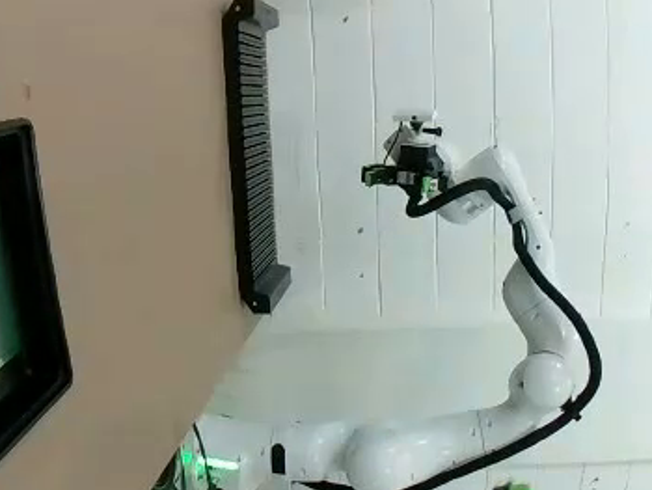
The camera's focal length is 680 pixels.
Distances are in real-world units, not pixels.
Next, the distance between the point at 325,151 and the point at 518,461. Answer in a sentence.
The distance from the point at 325,151 to the point at 518,461 is 4.4 ft.

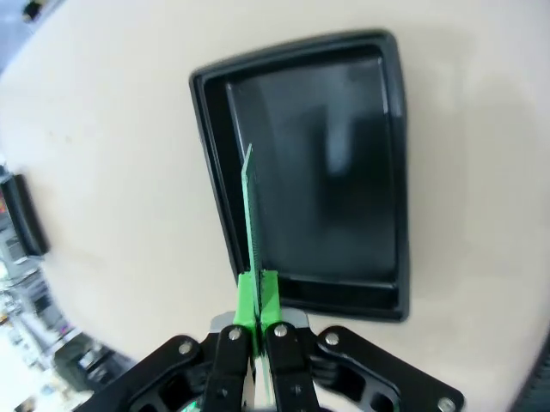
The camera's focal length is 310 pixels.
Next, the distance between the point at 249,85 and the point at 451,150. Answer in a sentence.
The distance from the point at 249,85 to the point at 451,150 is 0.5 ft.

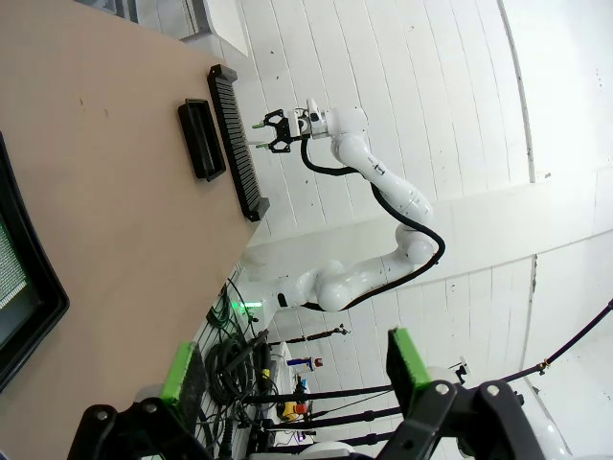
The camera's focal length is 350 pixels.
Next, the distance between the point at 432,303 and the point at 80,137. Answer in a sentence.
The distance from the point at 432,303 to the point at 80,137 is 8.4 ft.

